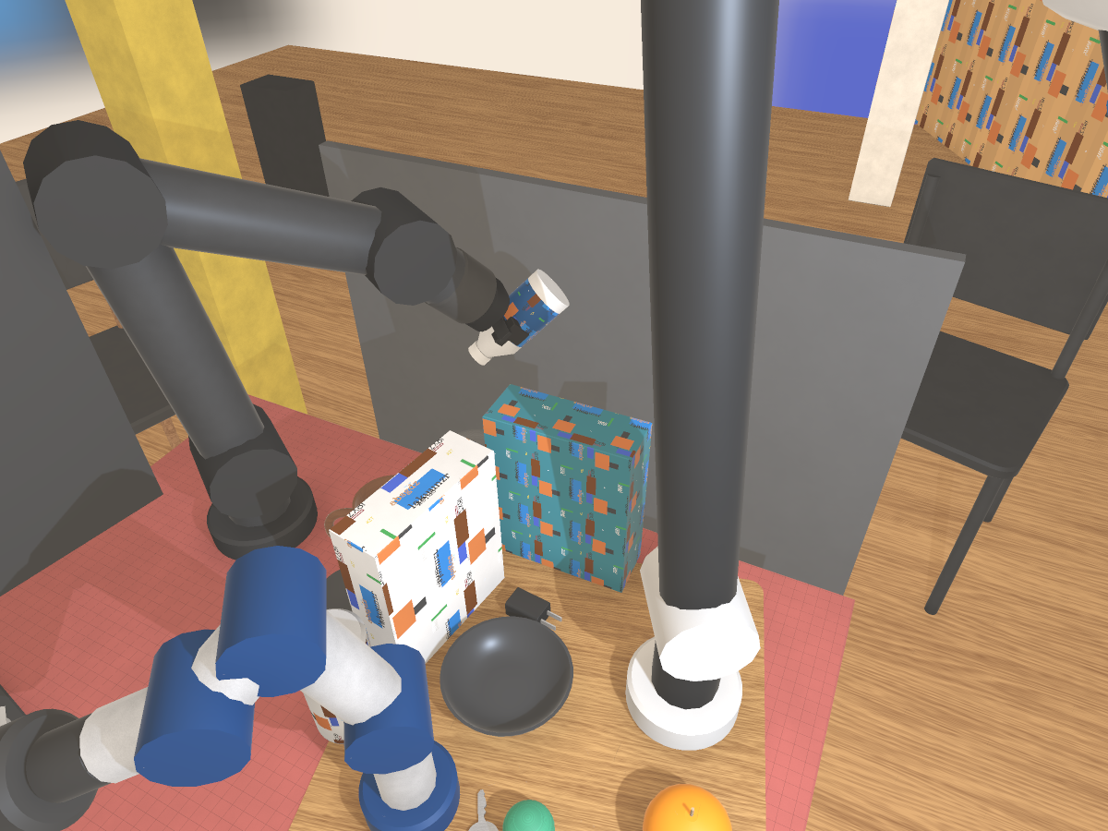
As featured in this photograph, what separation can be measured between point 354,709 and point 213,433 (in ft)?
1.242

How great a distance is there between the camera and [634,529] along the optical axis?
0.804m

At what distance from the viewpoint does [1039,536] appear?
192.2 cm

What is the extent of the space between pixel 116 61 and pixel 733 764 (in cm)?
143.7

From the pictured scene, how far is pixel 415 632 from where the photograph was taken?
725 millimetres

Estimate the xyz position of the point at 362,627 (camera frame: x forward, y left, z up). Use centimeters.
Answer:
(65.7, 16.6, -18.4)

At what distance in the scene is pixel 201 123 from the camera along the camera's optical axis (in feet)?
4.709

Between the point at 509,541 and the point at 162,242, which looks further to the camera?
the point at 509,541

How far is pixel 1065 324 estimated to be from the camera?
1.621 metres

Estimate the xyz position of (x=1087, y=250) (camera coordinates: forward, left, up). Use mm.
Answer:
(1529, -1075, 332)

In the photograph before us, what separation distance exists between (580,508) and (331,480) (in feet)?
1.214

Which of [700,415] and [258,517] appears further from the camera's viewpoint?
[258,517]

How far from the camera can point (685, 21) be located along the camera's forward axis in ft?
1.082

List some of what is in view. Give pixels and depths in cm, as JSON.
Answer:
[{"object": "bottle", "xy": [528, 313], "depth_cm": 92.3}, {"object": "plug", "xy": [530, 608], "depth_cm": 79.0}]

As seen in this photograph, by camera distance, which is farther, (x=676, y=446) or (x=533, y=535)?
(x=533, y=535)

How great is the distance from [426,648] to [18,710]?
0.387m

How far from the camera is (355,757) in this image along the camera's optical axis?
535 millimetres

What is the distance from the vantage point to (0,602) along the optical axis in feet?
2.727
